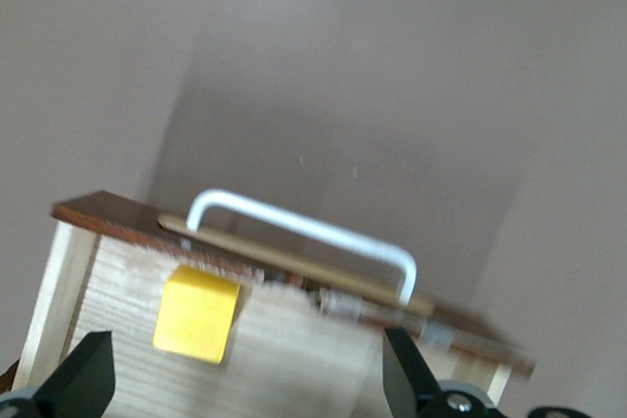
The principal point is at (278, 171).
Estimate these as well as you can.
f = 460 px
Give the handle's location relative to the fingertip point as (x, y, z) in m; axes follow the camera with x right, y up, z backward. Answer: (0.057, 0.012, -0.159)
